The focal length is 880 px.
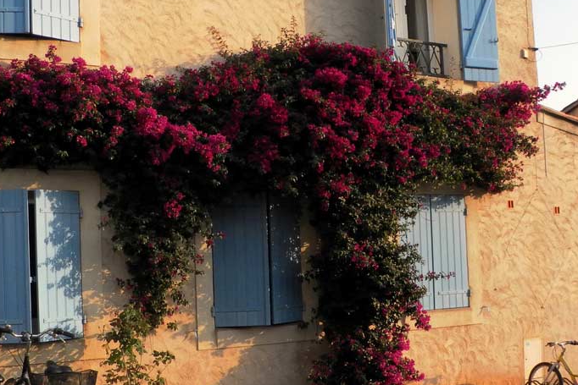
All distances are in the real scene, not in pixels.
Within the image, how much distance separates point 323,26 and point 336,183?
2234mm

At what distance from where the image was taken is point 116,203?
874 centimetres

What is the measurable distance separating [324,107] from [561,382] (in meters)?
4.33

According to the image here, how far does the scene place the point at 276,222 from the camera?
32.3ft

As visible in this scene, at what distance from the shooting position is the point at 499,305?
11.5m

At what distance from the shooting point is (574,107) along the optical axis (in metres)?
18.7

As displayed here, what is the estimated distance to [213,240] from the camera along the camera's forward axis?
9.33m

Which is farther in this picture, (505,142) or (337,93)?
(505,142)

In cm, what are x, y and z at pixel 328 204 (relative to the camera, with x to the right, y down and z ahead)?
(41, 13, 940)

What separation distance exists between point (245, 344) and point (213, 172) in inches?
77.3

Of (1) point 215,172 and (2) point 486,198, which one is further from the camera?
(2) point 486,198

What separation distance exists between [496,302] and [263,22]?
466 centimetres

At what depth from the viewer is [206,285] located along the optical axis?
933 centimetres

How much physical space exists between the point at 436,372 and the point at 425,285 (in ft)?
3.57

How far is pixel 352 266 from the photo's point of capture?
948cm

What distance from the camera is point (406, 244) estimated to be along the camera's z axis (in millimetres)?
9988

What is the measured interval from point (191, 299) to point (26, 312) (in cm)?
178

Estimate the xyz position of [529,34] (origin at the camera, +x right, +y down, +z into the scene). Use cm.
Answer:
(331, -218, 1252)

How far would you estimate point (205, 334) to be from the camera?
30.3ft

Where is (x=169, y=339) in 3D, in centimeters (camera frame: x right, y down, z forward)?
(-124, 152, 902)

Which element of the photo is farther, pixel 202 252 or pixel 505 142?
pixel 505 142
